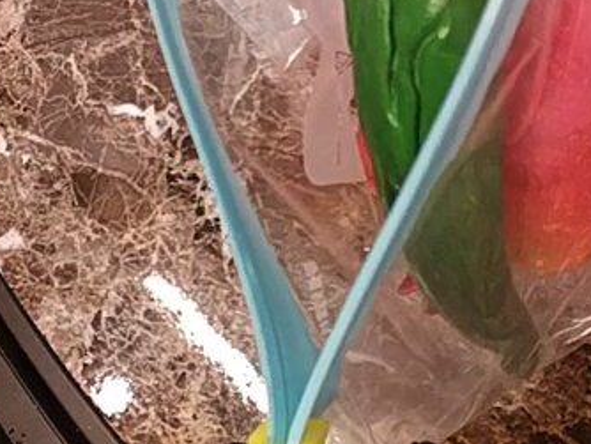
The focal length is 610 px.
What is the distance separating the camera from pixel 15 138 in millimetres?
226

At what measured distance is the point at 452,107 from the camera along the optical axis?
0.08 metres

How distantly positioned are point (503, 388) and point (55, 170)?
170 millimetres

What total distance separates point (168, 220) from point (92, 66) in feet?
0.24

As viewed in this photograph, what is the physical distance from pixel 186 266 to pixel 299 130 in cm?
5.6

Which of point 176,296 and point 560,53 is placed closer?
point 560,53

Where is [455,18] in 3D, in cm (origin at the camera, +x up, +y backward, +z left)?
(2.6, -7.4, -2.1)

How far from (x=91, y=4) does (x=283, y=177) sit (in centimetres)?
11.8

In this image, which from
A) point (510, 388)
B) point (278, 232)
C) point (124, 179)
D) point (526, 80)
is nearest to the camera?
point (526, 80)

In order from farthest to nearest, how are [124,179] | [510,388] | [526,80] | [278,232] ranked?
[124,179]
[278,232]
[510,388]
[526,80]

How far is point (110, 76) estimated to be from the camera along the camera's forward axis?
0.707 feet

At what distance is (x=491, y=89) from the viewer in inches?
3.10

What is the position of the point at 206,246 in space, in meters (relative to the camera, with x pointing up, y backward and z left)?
(-0.008, -0.189, 0.028)

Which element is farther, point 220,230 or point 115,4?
point 115,4

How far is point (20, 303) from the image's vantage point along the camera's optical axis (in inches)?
8.22

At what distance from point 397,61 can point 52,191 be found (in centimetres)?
17.0

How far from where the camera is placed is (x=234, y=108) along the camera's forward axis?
195mm

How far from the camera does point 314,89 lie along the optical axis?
18.8 centimetres

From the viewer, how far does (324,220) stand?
0.18 metres

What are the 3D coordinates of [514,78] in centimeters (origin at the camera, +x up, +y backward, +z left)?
(2.0, -8.0, -3.1)

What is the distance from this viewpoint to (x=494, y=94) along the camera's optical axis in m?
0.08

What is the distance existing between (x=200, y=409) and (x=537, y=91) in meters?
0.14

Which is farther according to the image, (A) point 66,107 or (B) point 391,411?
(A) point 66,107
